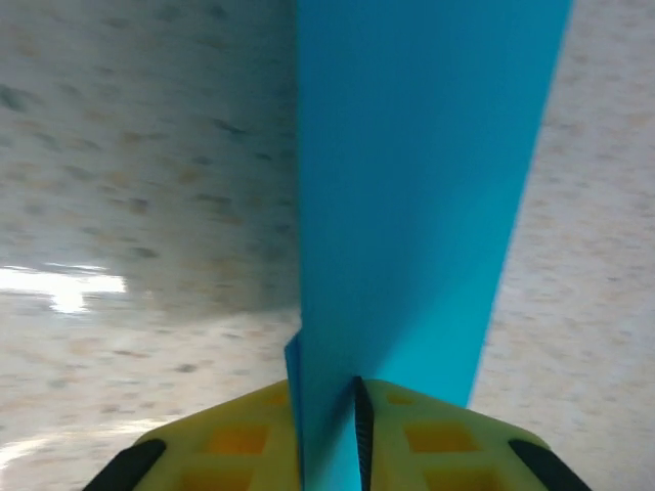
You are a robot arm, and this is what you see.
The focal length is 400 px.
<question>gap between jaw tips and the creased teal paper sheet seen at (x=424, y=92)?</question>
<answer>7 centimeters</answer>
